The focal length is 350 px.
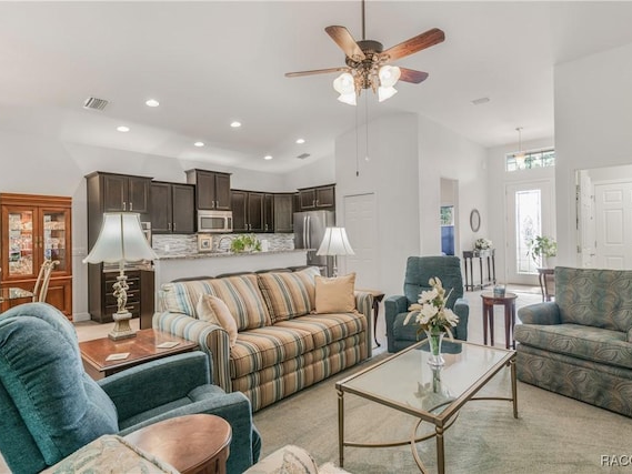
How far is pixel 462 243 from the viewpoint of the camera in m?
7.05

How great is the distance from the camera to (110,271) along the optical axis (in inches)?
213

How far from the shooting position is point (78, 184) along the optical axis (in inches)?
226

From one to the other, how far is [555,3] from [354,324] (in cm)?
341

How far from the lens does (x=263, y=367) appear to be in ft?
8.38

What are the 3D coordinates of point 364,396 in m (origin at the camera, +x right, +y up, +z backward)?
(0.27, -0.86, -1.89)

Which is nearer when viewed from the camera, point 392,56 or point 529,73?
point 392,56

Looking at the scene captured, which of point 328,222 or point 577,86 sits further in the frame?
point 328,222

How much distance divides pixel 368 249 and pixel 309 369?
349cm

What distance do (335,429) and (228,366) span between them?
2.66 ft

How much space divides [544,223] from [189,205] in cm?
723

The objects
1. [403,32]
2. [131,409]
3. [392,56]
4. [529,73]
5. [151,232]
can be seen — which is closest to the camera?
[131,409]

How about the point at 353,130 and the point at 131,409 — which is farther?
the point at 353,130

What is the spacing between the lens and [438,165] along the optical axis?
6067 mm

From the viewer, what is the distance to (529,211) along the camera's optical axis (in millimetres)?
7524

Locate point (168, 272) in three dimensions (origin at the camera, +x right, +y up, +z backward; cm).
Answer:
(-144, -35, -350)

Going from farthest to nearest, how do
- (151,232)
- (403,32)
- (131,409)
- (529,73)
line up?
1. (151,232)
2. (529,73)
3. (403,32)
4. (131,409)

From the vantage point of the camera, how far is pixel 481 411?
2434 millimetres

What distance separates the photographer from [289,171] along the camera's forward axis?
28.2 feet

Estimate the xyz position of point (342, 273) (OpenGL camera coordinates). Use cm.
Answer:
(50, -68, -653)

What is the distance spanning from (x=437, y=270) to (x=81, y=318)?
5.39 meters

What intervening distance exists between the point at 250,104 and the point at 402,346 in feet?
12.5

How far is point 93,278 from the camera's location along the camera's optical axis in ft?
18.3
